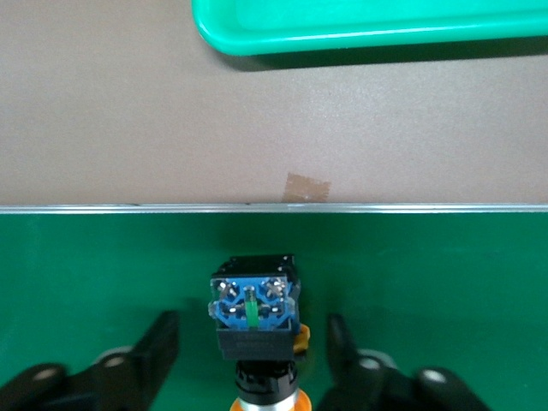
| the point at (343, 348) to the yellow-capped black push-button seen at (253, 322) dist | 3.6 centimeters. |
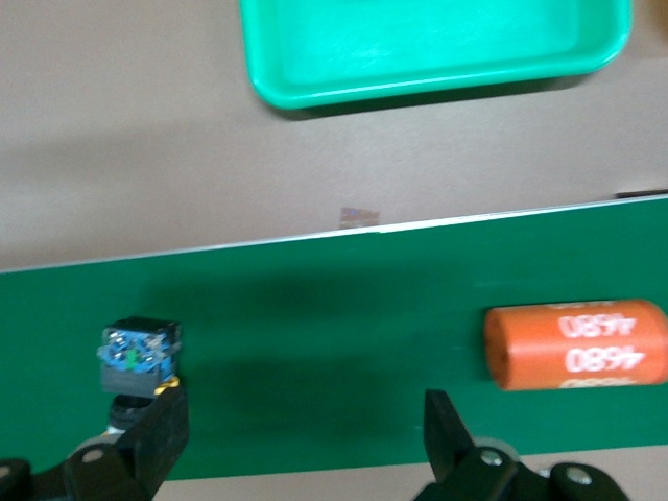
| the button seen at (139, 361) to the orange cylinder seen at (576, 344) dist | 24.0 centimeters. |
